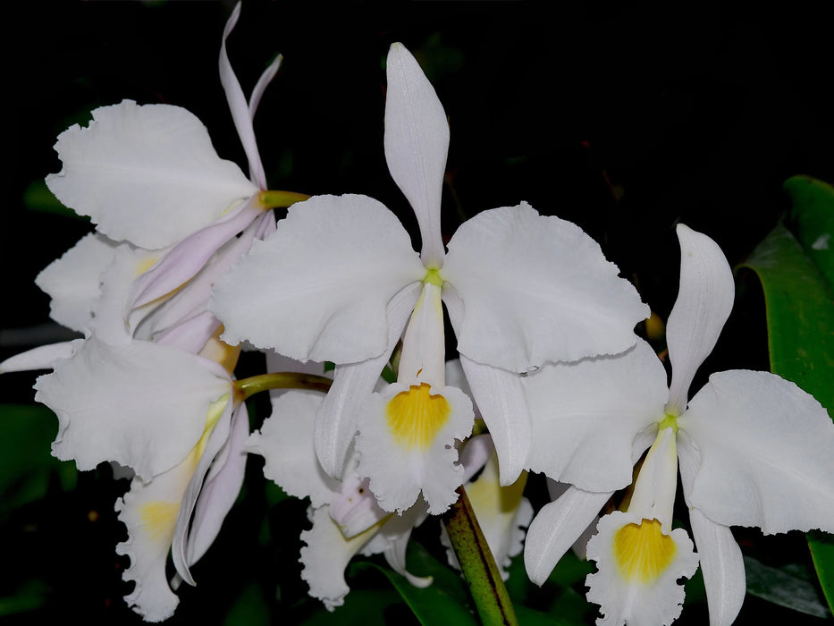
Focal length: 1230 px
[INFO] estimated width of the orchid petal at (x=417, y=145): 0.022 m.
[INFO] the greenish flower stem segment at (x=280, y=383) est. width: 0.006 m.
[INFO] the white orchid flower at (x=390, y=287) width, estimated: 0.146 m.
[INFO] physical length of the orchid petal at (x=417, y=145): 0.079 m.
